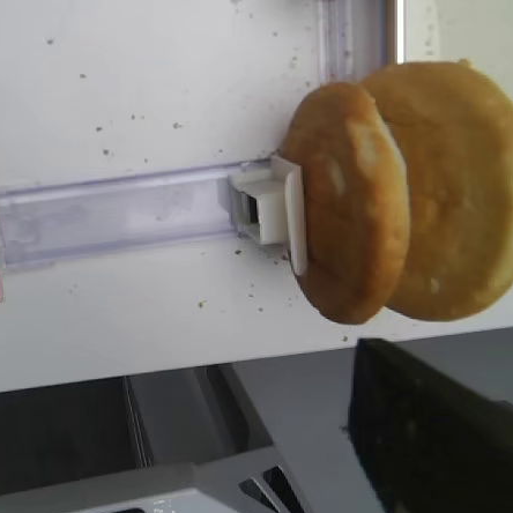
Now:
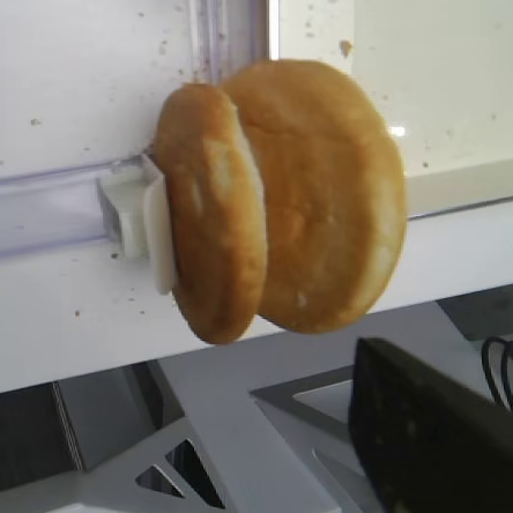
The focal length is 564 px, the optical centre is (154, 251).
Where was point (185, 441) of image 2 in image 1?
[275, 468]
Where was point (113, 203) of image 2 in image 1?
[250, 194]
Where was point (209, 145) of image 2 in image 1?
[354, 127]
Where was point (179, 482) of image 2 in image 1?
[275, 500]
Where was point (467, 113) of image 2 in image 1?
out of view
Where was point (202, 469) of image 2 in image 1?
[294, 497]
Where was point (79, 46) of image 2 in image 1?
[221, 60]
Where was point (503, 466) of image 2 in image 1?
on the gripper
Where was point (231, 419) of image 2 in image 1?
[322, 452]
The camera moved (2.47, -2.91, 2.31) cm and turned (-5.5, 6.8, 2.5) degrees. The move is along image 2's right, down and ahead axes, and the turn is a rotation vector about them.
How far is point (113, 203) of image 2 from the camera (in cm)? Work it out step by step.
Same point in image 1: (250, 194)
Lens distortion: small
Corrected for the turn = (250, 194) rotated by (5.5, -6.8, -2.5) degrees = (179, 137)
Parallax in x = 179 − 113 = 66 px
Pixels from centre = 179 − 154 = 25 px
Depth = (focal length × move right − pixels from centre × move ahead) ÷ parallax = (564 × 2.47 − 25 × 2.31) ÷ 66 = (1393.08 − 57.75) ÷ 66 = 1335.33 ÷ 66 = 20.2 cm
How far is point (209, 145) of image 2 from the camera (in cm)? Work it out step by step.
Same point in image 1: (354, 127)
Lens distortion: small
Corrected for the turn = (354, 127) rotated by (5.5, -6.8, -2.5) degrees = (279, 67)
Parallax in y = 67 − 145 = -78 px
Pixels from centre = 67 − 251 = -184 px
Depth = (focal length × move down − pixels from centre × move ahead) ÷ parallax = (564 × (-2.91) − (-184) × 2.31) ÷ (-78) = (-1641.24 − (-425.04)) ÷ (-78) = -1216.2 ÷ (-78) = 15.6 cm
